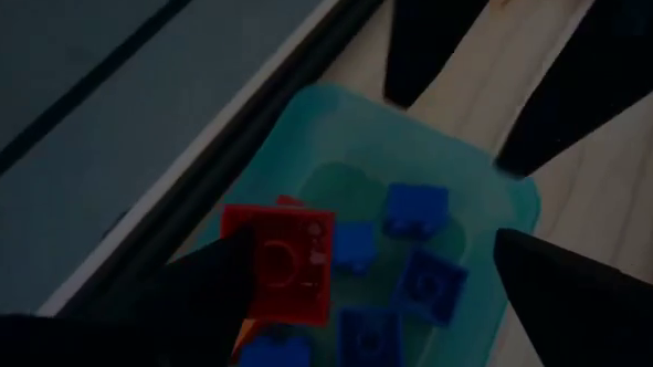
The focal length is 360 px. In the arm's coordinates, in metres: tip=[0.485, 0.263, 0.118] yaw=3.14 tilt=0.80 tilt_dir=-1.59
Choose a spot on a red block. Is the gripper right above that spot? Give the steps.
Red block: pixel (293, 230)
Going straight down, the gripper lands at: (367, 295)
Offset right in the picture ~ -0.026 m
Offset up in the picture ~ 0.001 m
Picture right, in the arm's axes = (cos(yaw), sin(yaw)) = (cos(3.14), sin(3.14)) = (-1.000, 0.002)
Picture up, in the arm's axes = (-sin(yaw), cos(yaw)) = (-0.002, -1.000)
Move = offset right * picture right + offset up * picture up = -0.026 * (-1.000, 0.002) + 0.001 * (-0.002, -1.000) = (0.026, -0.001) m
New position = tip + move = (0.485, 0.263) + (0.026, -0.001) = (0.511, 0.262) m
Length of the move = sqrt(0.026**2 + (-0.001)**2) = 0.026 m
Lined up (within 0.02 m)? 0.026 >= 0.02, so no
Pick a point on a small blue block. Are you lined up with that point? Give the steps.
Small blue block: pixel (418, 202)
Going straight down, the gripper lands at: (367, 295)
Offset right in the picture ~ 0.026 m
Offset up in the picture ~ 0.043 m
Picture right, in the arm's axes = (cos(yaw), sin(yaw)) = (cos(3.14), sin(3.14)) = (-1.000, 0.002)
Picture up, in the arm's axes = (-sin(yaw), cos(yaw)) = (-0.002, -1.000)
Move = offset right * picture right + offset up * picture up = 0.026 * (-1.000, 0.002) + 0.043 * (-0.002, -1.000) = (-0.026, -0.043) m
New position = tip + move = (0.485, 0.263) + (-0.026, -0.043) = (0.459, 0.220) m
Length of the move = sqrt((-0.026)**2 + (-0.043)**2) = 0.050 m
Lined up (within 0.02 m)? 0.050 >= 0.02, so no
